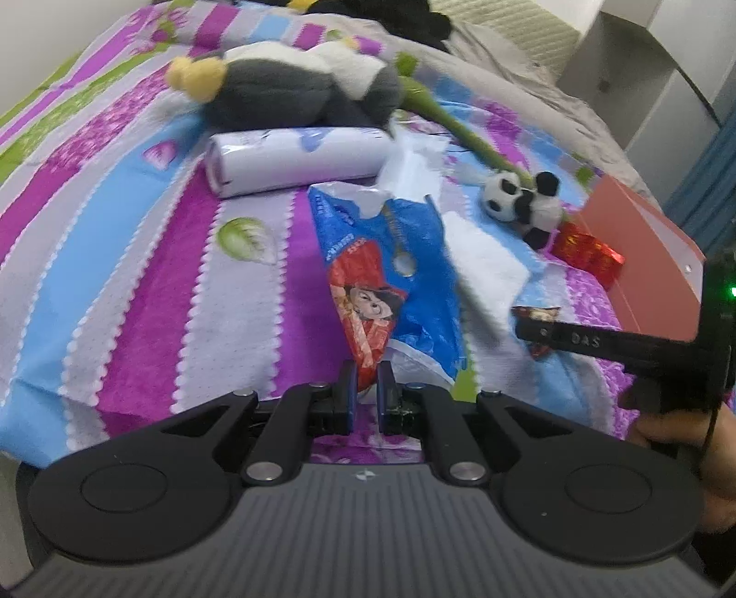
**Question:** Give a pixel on a striped bedspread, and its distance along the optical axis in cm.
**Answer:** (138, 276), 19.5 centimetres

**Question:** Could you estimate how far the white tube-shaped pack is from the camera? Answer in a sentence.
**Answer:** The estimated depth of the white tube-shaped pack from the camera is 29.4 centimetres.

